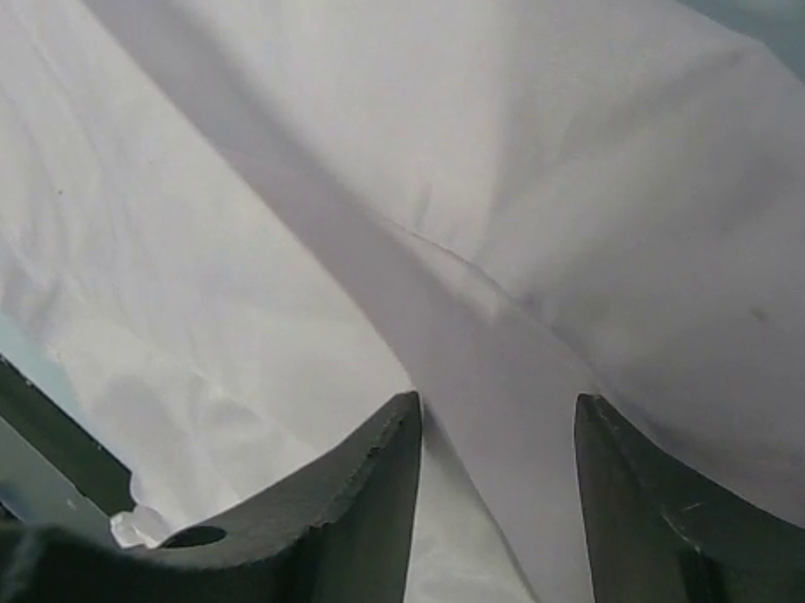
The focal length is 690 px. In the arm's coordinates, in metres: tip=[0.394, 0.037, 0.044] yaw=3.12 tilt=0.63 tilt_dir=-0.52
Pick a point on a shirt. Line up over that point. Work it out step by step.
Shirt: pixel (513, 250)
Spot straight below the gripper: (535, 363)
Gap right in the image ≈ -0.006 m
Gap up in the image ≈ 0.029 m
Image right, in the arm's axes = (cos(yaw), sin(yaw)) = (cos(3.12), sin(3.12)) = (-1.000, 0.022)
Image up, in the arm's axes = (-sin(yaw), cos(yaw)) = (-0.022, -1.000)
Move = gap right * image right + gap up * image up = -0.006 * (-1.000, 0.022) + 0.029 * (-0.022, -1.000) = (0.005, -0.029) m
Target = tip + move = (0.394, 0.037) + (0.005, -0.029) = (0.399, 0.008) m
Distance to move = sqrt(0.005^2 + (-0.029)^2) = 0.029 m
Lined up before the move (within 0.02 m)? 0.029 >= 0.02, so no
